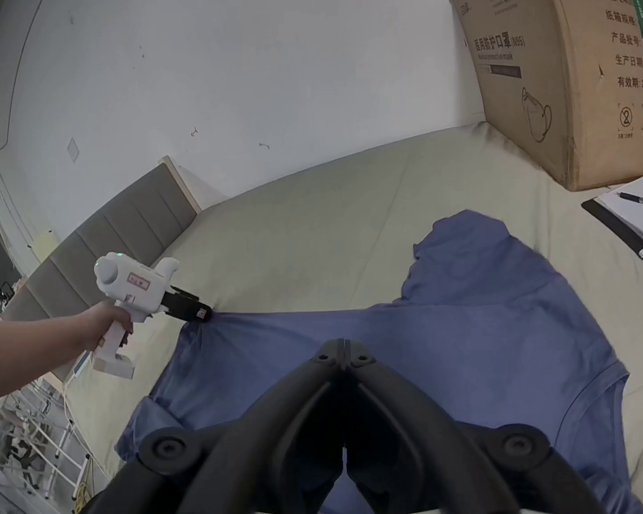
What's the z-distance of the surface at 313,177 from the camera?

0.912 metres

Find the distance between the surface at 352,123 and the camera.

0.901 metres

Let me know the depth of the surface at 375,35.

0.652 metres

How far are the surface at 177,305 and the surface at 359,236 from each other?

0.356 metres

